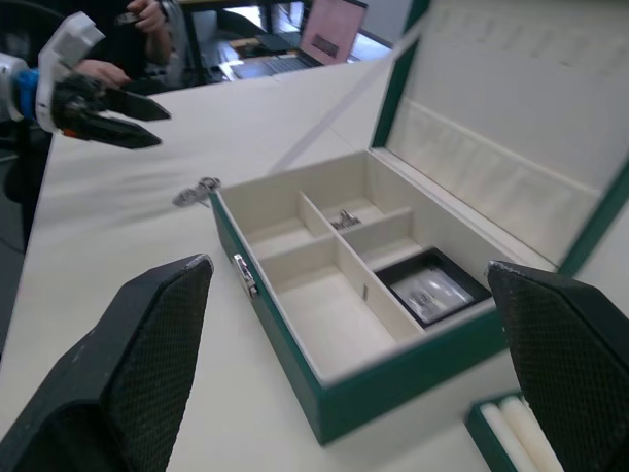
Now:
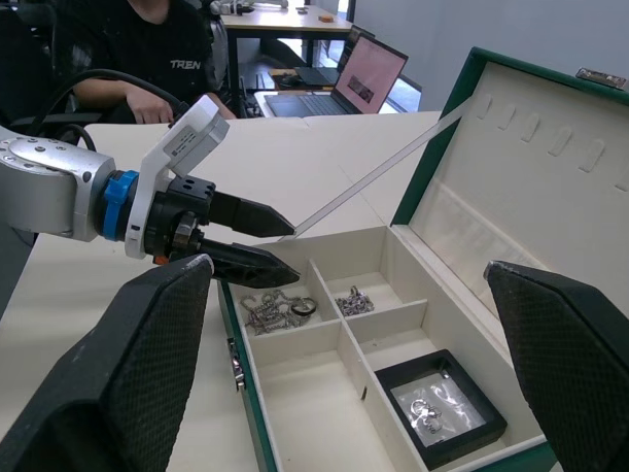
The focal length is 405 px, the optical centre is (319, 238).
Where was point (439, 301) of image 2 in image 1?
[422, 206]
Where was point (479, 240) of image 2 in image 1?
[451, 144]
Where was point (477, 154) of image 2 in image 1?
[439, 66]
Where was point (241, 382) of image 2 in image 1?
[255, 289]
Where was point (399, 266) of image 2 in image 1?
[383, 185]
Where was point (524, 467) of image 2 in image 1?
hidden
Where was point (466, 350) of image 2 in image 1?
[451, 242]
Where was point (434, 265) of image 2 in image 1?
[414, 177]
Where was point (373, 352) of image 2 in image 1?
[368, 261]
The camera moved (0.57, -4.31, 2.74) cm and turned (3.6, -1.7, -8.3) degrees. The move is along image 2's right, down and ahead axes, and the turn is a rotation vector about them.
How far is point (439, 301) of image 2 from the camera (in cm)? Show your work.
In image 1: (422, 206)
Lens distortion: small
Without the rotation = (422, 206) rotated by (-3.6, 1.7, 8.3) degrees = (436, 247)
Shift in y = 247 - 301 = -54 px
Pixels from centre = 247 - 238 = 9 px
Depth = (focal length * move down - pixels from centre * move ahead) / shift = (405 * (-4.31) - 9 * 2.74) / (-54) = (-1745.55 - 24.66) / (-54) = -1770.21 / (-54) = 32.8 cm
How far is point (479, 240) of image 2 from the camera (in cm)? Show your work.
In image 1: (451, 144)
Lens distortion: small
Without the rotation = (451, 144) rotated by (-3.6, 1.7, 8.3) degrees = (473, 190)
Shift in y = 190 - 240 = -50 px
Pixels from centre = 190 - 238 = -48 px
Depth = (focal length * move down - pixels from centre * move ahead) / shift = (405 * (-4.31) - (-48) * 2.74) / (-50) = (-1745.55 - (-131.52)) / (-50) = -1614.03 / (-50) = 32.3 cm
